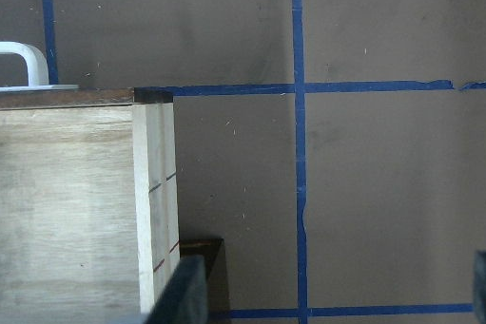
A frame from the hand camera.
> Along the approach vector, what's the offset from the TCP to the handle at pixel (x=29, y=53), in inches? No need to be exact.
about 5in
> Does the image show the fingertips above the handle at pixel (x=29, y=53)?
no
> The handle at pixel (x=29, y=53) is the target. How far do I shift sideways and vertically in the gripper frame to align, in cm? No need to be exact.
19cm left; 8cm up
